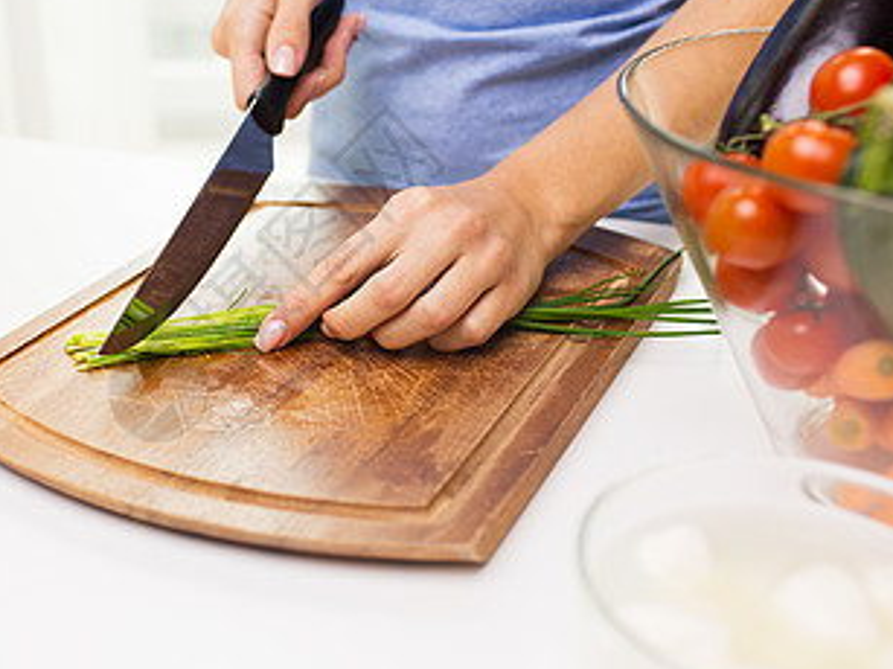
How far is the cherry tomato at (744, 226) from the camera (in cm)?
56.5
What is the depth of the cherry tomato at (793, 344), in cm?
59.8
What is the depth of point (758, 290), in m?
0.61
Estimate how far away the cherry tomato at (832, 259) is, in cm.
54.5
